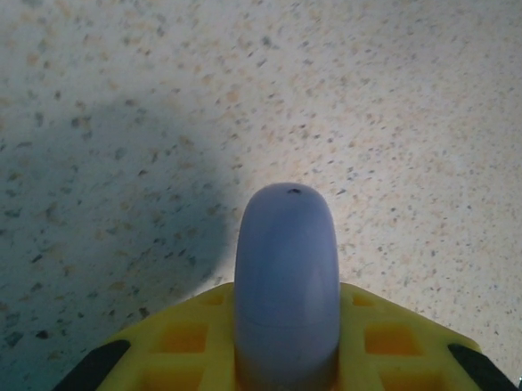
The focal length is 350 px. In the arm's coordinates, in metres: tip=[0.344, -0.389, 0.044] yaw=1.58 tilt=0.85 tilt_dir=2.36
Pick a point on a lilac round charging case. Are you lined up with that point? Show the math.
Lilac round charging case: at (287, 275)
Going straight down, the gripper lands at: (231, 284)
Offset right in the image ≈ -0.019 m (measured parallel to the ground, though from here the point appears right of the landing spot)
Offset up in the image ≈ 0.014 m
Image right, in the arm's axes = (cos(yaw), sin(yaw)) = (cos(1.58), sin(1.58)) = (-0.009, 1.000)
Image up, in the arm's axes = (-sin(yaw), cos(yaw)) = (-1.000, -0.009)
Move = offset right · image right + offset up · image up = -0.019 · (-0.009, 1.000) + 0.014 · (-1.000, -0.009) = (-0.014, -0.019) m
Goal = tip + move = (0.344, -0.389) + (-0.014, -0.019) = (0.330, -0.408) m
Length of the move = √((-0.014)² + (-0.019)²) = 0.024 m
Lined up (within 0.02 m)? 0.024 ≥ 0.02, so no
